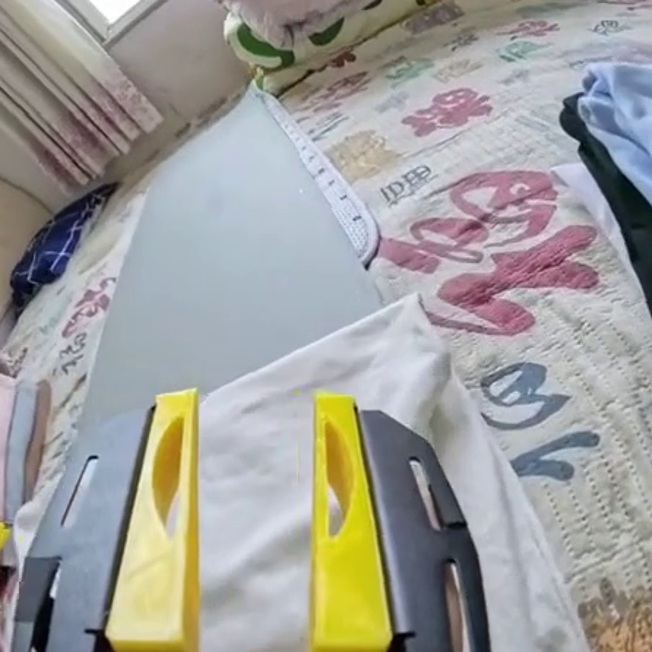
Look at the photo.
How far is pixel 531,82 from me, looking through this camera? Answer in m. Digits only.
0.669

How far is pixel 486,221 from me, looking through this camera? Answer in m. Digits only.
0.507

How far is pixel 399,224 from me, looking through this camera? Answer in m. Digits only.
0.580

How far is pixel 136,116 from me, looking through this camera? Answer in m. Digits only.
1.900

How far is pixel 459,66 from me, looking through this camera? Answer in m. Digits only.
0.842

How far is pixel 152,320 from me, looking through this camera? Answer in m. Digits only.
0.723

